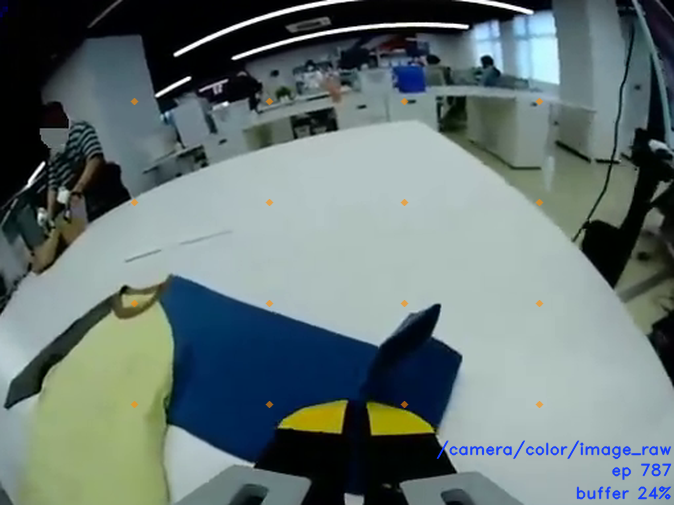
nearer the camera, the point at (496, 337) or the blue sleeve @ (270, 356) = The point at (496, 337).
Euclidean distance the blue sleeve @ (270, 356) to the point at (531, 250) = 12 in.
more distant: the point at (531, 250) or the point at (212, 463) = The point at (531, 250).
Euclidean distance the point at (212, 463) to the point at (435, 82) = 173 in.
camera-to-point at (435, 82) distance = 131 in.
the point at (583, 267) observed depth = 9 in.
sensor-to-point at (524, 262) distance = 10 in.
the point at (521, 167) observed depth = 89 in.
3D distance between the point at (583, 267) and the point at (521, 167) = 106 in.
